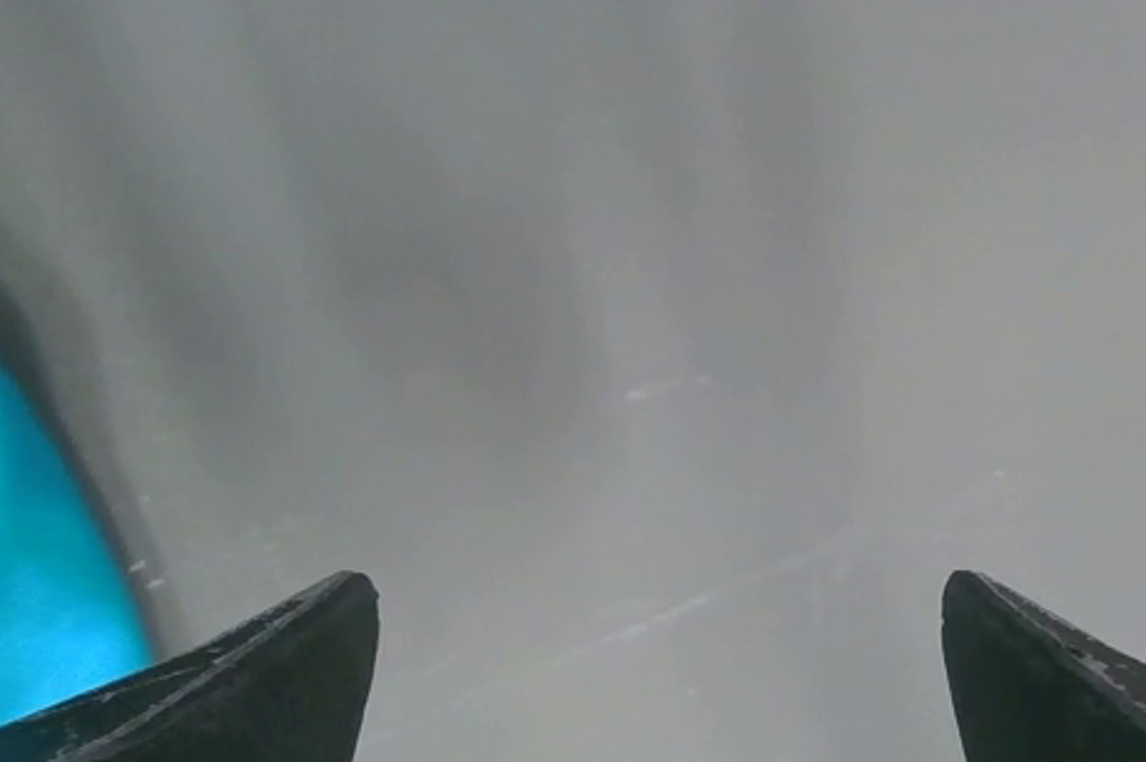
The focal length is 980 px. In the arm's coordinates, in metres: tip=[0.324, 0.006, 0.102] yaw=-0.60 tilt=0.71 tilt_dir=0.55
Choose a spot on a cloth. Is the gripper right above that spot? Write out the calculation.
Cloth: pixel (11, 611)
Going straight down, the gripper lands at: (539, 460)
Offset right in the picture ≈ -0.108 m
Offset up in the picture ≈ -0.019 m
Picture right, in the arm's axes = (cos(yaw), sin(yaw)) = (cos(-0.60), sin(-0.60)) = (0.825, -0.565)
Picture up, in the arm's axes = (-sin(yaw), cos(yaw)) = (0.565, 0.825)
Move = offset right * picture right + offset up * picture up = -0.108 * (0.825, -0.565) + (-0.019) * (0.565, 0.825) = (-0.100, 0.045) m
New position = tip + move = (0.324, 0.006) + (-0.100, 0.045) = (0.224, 0.051) m
Distance to move = sqrt((-0.100)^2 + 0.045^2) = 0.110 m
Lined up (within 0.02 m)? 0.110 >= 0.02, so no
